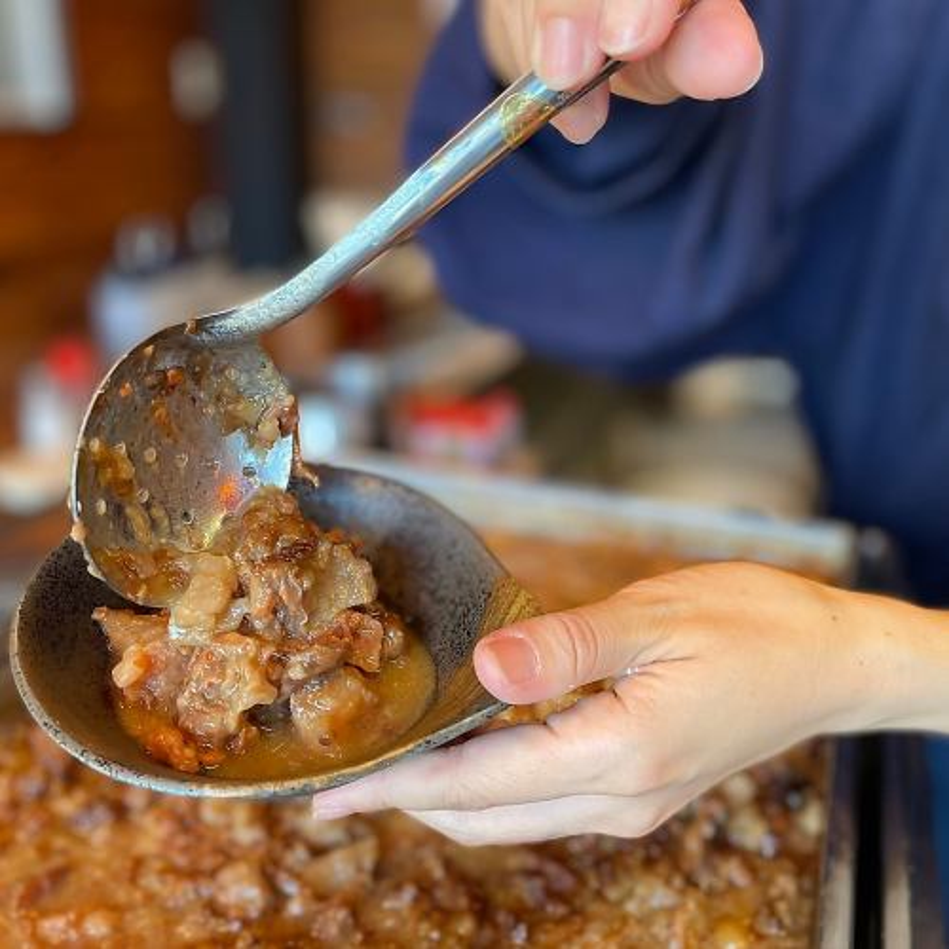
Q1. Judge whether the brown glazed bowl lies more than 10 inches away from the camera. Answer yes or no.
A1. Yes

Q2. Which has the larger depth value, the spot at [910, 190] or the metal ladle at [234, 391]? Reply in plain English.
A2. Depth comparison of the spot at [910, 190] and the metal ladle at [234, 391]: the farther is the spot at [910, 190].

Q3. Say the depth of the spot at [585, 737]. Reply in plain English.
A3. Looking through the camera, the spot at [585, 737] is about 16.5 inches away.

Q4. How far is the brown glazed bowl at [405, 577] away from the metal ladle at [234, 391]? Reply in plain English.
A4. The brown glazed bowl at [405, 577] and the metal ladle at [234, 391] are 3.0 inches apart.

